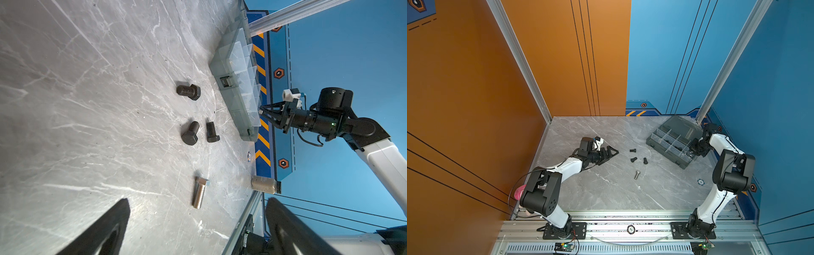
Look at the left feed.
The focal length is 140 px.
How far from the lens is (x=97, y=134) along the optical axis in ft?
0.463

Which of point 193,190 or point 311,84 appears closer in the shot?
point 193,190

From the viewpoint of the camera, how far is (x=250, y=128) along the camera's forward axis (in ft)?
1.445

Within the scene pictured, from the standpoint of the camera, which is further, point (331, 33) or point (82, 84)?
point (331, 33)

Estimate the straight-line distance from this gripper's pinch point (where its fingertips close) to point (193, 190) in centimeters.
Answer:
18.3

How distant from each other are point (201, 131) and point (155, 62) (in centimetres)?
15.1

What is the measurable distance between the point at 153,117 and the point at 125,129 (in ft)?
0.136

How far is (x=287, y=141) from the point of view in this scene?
2.172ft

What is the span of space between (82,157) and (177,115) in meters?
0.137

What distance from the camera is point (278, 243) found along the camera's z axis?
0.289ft

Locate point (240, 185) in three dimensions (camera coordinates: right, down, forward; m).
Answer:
(0.142, 0.191, 0.479)

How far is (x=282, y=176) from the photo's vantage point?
681 mm

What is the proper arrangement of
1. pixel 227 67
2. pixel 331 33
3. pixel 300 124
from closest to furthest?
pixel 227 67, pixel 300 124, pixel 331 33

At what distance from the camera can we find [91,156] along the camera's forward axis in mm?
136

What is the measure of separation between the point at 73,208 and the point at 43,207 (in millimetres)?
20

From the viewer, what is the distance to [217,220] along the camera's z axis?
1.106 ft

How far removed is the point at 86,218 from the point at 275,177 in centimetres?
75.8

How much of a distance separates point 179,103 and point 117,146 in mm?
118

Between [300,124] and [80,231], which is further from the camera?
[300,124]

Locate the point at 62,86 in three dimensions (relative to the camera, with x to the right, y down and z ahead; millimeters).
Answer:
(-115, -30, 121)

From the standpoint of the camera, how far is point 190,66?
270 mm

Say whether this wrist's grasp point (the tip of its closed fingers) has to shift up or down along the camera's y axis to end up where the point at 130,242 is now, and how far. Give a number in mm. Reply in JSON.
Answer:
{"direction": "down", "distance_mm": 76}

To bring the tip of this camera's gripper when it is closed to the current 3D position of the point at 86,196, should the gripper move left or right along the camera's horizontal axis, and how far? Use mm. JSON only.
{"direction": "left", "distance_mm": 103}

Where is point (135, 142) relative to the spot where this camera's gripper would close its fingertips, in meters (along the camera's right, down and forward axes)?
(-0.075, -0.031, 0.080)

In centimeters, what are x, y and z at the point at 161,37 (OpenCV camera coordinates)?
(-5.5, -12.2, 21.4)

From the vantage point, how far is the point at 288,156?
0.665 meters

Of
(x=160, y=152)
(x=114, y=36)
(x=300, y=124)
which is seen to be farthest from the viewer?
(x=300, y=124)
